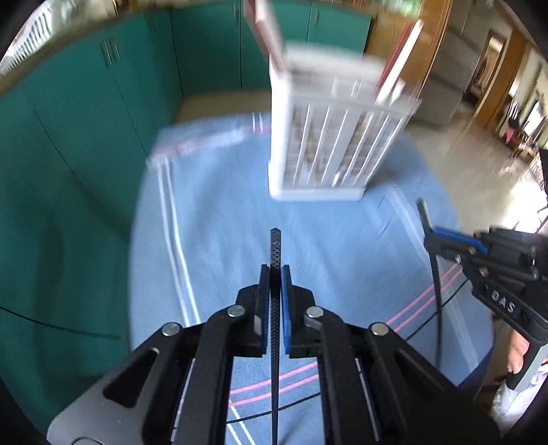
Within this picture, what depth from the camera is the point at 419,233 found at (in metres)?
0.266

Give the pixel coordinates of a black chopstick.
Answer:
(275, 246)

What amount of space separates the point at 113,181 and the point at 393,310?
2.582 feet

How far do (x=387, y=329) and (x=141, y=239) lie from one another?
0.917 feet

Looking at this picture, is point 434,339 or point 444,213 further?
point 444,213

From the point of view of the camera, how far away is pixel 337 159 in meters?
0.217

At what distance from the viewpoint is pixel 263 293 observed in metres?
0.089

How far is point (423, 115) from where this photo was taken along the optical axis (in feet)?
4.380

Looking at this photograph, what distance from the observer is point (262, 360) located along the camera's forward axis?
0.179 m

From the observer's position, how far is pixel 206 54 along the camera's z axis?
995 millimetres

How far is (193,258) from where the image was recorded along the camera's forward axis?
0.758 feet

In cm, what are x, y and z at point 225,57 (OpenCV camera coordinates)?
(-31.5, -103.4, 104.8)

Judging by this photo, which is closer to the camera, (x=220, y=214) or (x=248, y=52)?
(x=220, y=214)

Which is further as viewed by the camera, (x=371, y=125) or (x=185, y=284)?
(x=185, y=284)

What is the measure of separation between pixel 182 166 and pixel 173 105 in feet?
3.597

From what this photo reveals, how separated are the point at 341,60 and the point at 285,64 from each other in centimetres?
10.7

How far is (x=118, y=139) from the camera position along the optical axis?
21.48 inches

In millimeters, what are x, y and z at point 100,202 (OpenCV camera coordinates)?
(-518, -43, 467)

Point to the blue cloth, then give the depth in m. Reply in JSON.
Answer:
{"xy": [212, 219], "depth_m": 0.258}
